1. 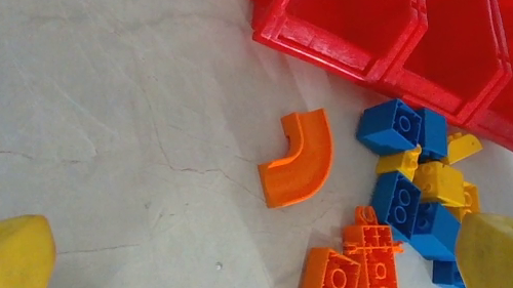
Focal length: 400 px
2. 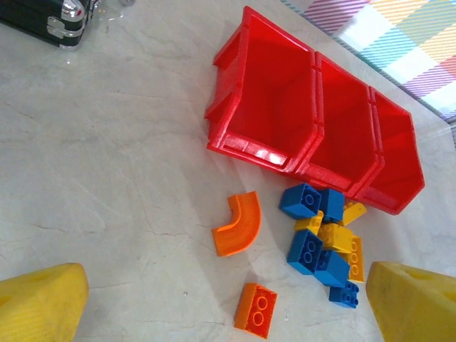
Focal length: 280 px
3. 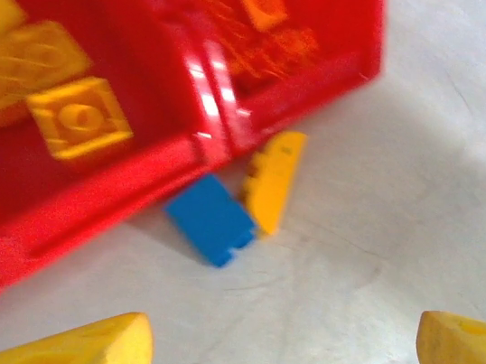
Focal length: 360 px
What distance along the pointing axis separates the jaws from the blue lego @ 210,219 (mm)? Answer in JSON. {"estimate_mm": 92}
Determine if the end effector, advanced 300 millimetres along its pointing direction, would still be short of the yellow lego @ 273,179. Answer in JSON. {"estimate": false}
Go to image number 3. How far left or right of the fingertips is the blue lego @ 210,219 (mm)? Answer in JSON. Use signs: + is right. {"right_mm": -37}
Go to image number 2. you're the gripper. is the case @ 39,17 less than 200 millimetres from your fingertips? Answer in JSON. {"estimate": false}
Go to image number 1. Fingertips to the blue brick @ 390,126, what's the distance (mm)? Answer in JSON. {"estimate_mm": 257}
